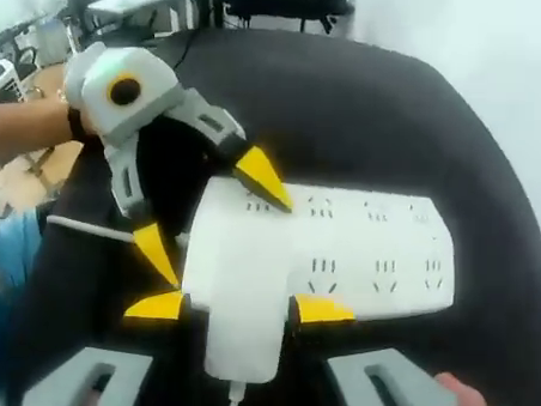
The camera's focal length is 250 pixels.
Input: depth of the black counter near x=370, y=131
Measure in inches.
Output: 11.6 inches.
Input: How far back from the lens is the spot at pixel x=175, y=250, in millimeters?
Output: It's about 173 millimeters away.
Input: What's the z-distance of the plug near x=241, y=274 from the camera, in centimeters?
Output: Estimated at 14.4 centimeters.
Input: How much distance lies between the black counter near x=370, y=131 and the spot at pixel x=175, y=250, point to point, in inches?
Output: Straight line: 10.3 inches.
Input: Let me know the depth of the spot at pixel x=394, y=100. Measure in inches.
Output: Depth: 13.9 inches.
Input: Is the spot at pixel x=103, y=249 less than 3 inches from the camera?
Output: No.
